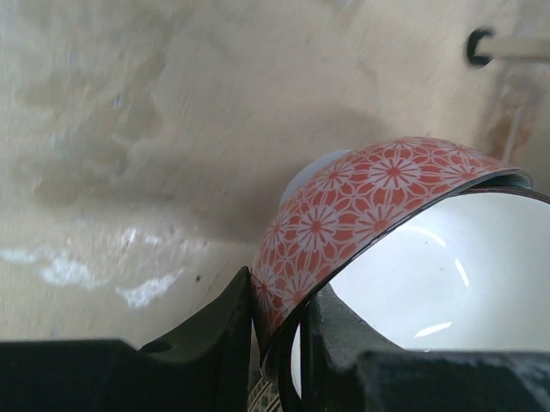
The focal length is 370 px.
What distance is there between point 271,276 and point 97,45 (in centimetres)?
10.7

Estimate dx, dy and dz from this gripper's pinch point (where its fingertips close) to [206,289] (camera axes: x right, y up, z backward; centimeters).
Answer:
(-4.0, -1.8, -5.2)

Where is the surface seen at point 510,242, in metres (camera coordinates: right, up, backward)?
(0.090, -0.014, -0.133)

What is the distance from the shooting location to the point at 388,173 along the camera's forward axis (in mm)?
97

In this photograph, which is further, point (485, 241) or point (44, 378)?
point (485, 241)

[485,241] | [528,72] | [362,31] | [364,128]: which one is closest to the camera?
[485,241]

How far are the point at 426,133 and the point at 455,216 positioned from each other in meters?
0.11

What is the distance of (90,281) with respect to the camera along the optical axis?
170 mm

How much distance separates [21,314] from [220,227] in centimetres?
9.0

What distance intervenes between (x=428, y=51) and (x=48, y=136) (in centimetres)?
20.1

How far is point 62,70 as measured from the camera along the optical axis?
13.8cm

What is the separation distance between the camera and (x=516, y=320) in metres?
0.14

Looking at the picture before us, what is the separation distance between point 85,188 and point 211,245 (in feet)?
0.21

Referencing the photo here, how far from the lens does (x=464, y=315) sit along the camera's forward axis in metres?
0.15

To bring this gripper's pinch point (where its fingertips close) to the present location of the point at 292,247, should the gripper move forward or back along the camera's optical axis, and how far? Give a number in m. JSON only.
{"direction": "back", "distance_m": 0.048}

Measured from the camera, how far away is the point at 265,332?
0.332 ft

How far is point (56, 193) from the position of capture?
151mm

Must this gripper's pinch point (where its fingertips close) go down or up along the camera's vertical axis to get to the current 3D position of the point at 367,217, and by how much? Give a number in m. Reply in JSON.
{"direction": "up", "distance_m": 0.024}

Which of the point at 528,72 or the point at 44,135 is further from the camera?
the point at 528,72

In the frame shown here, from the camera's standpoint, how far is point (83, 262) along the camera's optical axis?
16.5cm

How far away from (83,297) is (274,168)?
0.350ft

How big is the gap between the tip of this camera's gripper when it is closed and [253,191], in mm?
58

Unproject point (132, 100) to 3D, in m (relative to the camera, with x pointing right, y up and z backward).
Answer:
(-0.056, 0.042, -0.152)

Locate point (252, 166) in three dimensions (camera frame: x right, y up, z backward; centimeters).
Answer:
(-1.1, 1.9, -18.7)

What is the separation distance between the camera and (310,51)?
0.588 ft

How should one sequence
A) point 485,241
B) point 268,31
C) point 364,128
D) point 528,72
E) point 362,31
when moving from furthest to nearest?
point 528,72
point 364,128
point 362,31
point 268,31
point 485,241

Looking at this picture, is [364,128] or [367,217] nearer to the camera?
[367,217]
